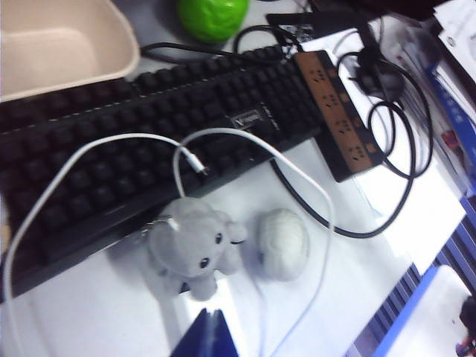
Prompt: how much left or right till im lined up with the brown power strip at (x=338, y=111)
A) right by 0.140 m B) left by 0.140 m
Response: A

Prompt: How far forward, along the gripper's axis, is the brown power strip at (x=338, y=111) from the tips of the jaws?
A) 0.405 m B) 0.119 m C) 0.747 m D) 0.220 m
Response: A

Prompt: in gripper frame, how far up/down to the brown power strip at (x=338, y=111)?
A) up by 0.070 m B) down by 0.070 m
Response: B

